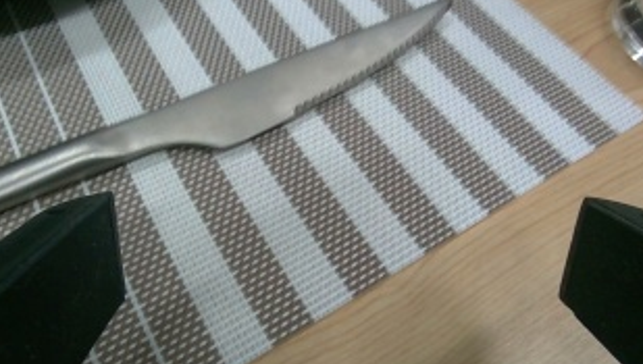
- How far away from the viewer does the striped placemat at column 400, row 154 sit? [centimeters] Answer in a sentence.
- In this image, the depth of the striped placemat at column 400, row 154 is roughly 13.2 cm.
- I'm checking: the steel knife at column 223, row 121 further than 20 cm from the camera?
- no
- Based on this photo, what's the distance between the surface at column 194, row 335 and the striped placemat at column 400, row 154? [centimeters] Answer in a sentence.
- The surface at column 194, row 335 and the striped placemat at column 400, row 154 sit about 7.4 cm from each other.
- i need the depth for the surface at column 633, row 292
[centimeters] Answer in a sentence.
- The scene depth at the surface at column 633, row 292 is 7.3 cm.
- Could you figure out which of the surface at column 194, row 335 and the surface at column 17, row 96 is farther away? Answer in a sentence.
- Looking at the surface at column 194, row 335 and the surface at column 17, row 96, the one further back is the surface at column 17, row 96.
